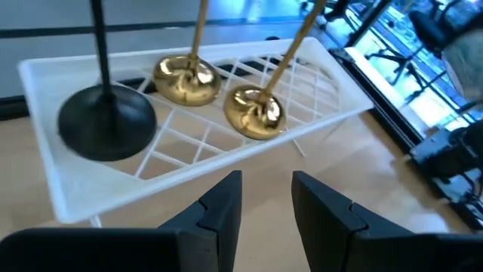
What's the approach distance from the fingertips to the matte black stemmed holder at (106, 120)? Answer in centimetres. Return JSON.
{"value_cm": 6.9}
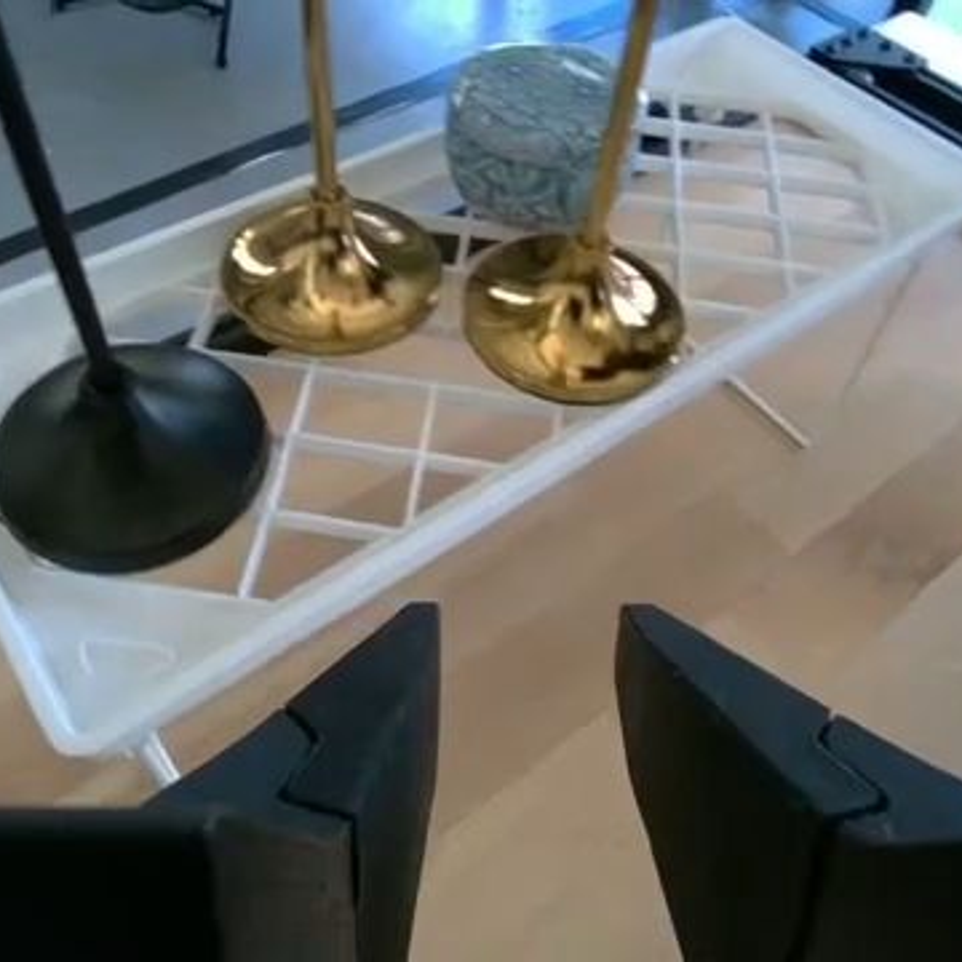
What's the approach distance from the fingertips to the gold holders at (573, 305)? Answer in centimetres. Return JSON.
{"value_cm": 15.0}
